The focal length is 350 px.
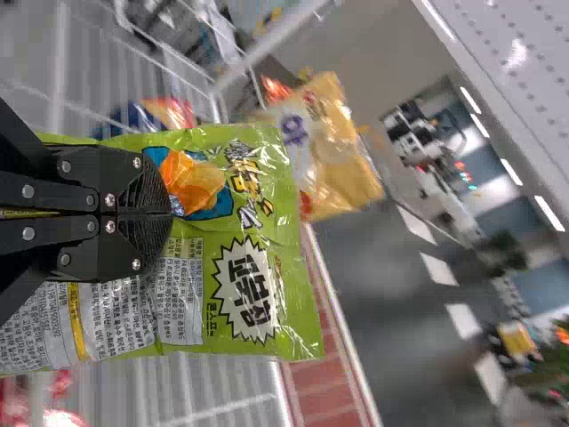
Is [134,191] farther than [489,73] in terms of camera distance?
No

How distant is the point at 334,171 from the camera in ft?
1.230

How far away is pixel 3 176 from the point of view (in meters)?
0.085

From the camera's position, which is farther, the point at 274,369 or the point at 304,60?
the point at 304,60

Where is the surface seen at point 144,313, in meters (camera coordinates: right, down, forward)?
(-0.063, 0.044, 0.151)

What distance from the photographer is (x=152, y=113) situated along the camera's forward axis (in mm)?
531

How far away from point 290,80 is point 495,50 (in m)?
1.604

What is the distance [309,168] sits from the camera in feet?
1.251

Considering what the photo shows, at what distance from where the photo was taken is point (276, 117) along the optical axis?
41.6 cm

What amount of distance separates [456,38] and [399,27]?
175.2 cm

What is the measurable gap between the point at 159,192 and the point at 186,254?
3.1 cm

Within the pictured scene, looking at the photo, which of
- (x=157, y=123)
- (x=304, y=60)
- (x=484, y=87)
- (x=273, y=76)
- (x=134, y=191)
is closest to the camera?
(x=134, y=191)

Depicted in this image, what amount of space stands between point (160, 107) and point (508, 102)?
0.467 m

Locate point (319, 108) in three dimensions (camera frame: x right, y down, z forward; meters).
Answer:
(0.036, -0.118, 0.403)

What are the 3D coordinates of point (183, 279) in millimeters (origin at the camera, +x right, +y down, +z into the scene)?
(-46, 30, 155)

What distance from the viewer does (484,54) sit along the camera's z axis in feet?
1.179

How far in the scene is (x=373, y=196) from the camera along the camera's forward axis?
35.6 centimetres

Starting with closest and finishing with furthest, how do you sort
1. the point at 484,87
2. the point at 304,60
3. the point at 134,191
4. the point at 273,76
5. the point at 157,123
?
the point at 134,191 → the point at 484,87 → the point at 157,123 → the point at 273,76 → the point at 304,60

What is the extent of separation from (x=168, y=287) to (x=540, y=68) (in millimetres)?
378

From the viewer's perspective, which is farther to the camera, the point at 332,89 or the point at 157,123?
the point at 157,123

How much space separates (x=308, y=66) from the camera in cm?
207.1

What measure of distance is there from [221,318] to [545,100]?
34.6 cm

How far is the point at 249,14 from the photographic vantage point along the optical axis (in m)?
2.460
